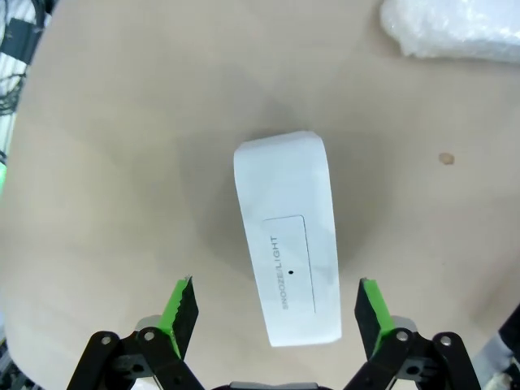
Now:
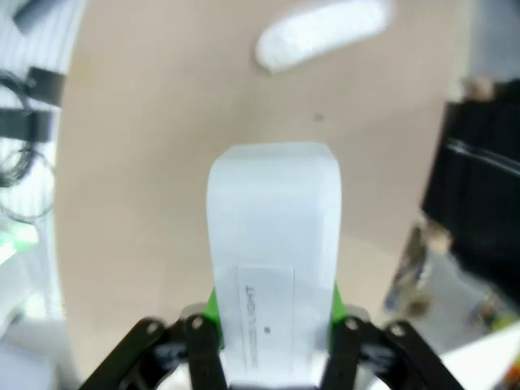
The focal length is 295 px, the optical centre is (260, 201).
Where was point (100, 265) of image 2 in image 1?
[48, 262]
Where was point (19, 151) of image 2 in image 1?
[19, 75]
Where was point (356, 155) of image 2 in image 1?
[472, 234]
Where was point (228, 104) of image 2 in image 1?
[310, 80]
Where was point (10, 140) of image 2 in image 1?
[14, 61]
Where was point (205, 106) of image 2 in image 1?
[267, 71]
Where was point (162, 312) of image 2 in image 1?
hidden
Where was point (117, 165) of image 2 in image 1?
[95, 128]
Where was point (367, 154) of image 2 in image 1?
[485, 237]
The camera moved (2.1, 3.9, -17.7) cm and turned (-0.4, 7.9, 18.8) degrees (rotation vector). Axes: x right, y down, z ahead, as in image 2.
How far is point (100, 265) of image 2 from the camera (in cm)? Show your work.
In image 1: (48, 262)
Lens distortion: too large to triangulate
Depth by eye ≈ 39.3 cm
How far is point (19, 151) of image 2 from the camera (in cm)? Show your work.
In image 1: (19, 75)
Lens distortion: too large to triangulate
Depth by eye ≈ 42.7 cm
